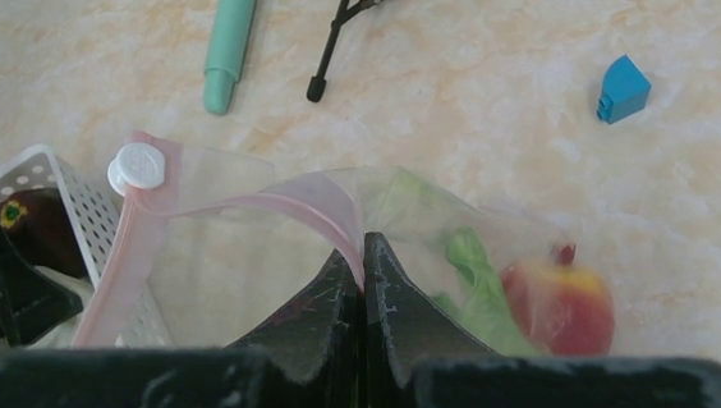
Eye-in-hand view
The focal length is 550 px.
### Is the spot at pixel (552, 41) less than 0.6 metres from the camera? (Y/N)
Y

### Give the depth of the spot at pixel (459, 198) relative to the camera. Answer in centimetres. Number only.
41.5

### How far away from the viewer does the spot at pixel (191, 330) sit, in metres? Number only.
0.436

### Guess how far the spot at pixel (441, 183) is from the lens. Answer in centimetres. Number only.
42.3

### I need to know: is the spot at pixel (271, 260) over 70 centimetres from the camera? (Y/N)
N

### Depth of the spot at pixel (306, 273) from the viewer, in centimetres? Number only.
42.8

